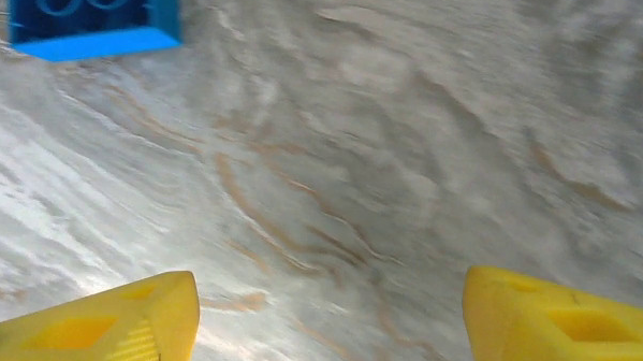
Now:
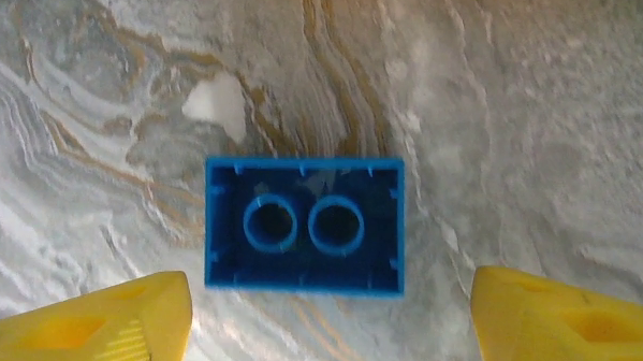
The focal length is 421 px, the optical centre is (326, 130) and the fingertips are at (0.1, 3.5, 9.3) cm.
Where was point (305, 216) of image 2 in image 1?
out of view
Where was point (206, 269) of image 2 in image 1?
[10, 33]
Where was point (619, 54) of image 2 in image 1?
out of view
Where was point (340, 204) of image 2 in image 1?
out of view
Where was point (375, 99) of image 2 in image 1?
out of view
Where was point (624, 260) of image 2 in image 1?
[353, 16]
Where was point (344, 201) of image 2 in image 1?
out of view
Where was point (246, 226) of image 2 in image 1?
[39, 0]
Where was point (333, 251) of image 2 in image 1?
[105, 7]
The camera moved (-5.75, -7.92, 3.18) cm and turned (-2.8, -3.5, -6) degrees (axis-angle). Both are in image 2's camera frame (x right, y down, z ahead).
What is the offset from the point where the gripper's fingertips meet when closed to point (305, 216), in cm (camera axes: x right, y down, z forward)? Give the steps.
Match in image 1: out of view, so can't triangulate
Depth ≈ 10.4 cm
Right of the camera = (x - centre x) × depth / focal length = (305 - 326) × 10.4 / 421 = -0.5 cm
Down from the camera = (y - centre y) × depth / focal length = (216 - 130) × 10.4 / 421 = 2.1 cm
From the fingertips = (right, down, depth) - fingertips = (-0.5, 2.1, 10.4) - (0.1, 3.5, 9.3) = (-0.6, -1.4, 1.1) cm
If I closed now, would that point be between the fingertips? no
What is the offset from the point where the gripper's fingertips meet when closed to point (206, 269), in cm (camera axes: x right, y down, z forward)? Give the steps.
Match in image 1: (10, 33)
Lens distortion: small
With the camera's turn undone = (10, 33) rotated by (2.8, 3.5, 6) degrees = (57, -15)
Disparity in y = -15 - 269 = -284 px
Pixels from centre = -15 - 130 = -145 px
Depth = (focal length × move down - pixels from centre × move ahead) / disparity = (421 × (-7.92) - (-145) × 3.18) / (-284) = (-3334.32 - (-461.1)) / (-284) = -2873.22 / (-284) = 10.1 cm
Right of the camera = (x - centre x) × depth / focal length = (206 - 326) × 10.1 / 421 = -2.9 cm
Down from the camera = (y - centre y) × depth / focal length = (269 - 130) × 10.1 / 421 = 3.3 cm
From the fingertips = (right, down, depth) - fingertips = (-2.9, 3.3, 10.1) - (0.1, 3.5, 9.3) = (-3.0, -0.2, 0.8) cm
If I closed now, would that point be between the fingertips? maybe
